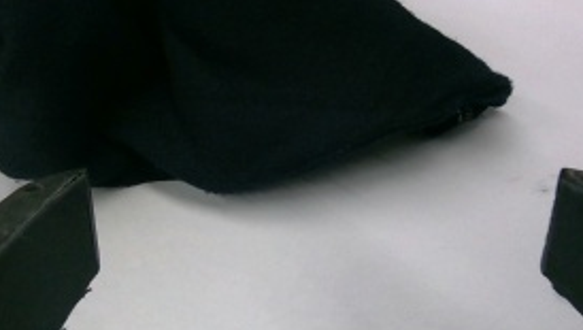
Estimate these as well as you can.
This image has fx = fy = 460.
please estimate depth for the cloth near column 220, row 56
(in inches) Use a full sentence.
In this image, the depth of the cloth near column 220, row 56 is roughly 8.5 inches.
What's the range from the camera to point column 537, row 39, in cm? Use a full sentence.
Point column 537, row 39 lies at roughly 26.5 centimeters from the camera.
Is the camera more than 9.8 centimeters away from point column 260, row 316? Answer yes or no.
yes
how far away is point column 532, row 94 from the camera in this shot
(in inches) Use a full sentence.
Measured from the camera, point column 532, row 94 is 9.3 inches away.
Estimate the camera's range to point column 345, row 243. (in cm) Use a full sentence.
Measured from the camera, point column 345, row 243 is 19.7 centimeters away.
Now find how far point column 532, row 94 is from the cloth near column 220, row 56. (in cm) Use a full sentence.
The cloth near column 220, row 56 and point column 532, row 94 are 15.7 centimeters apart.
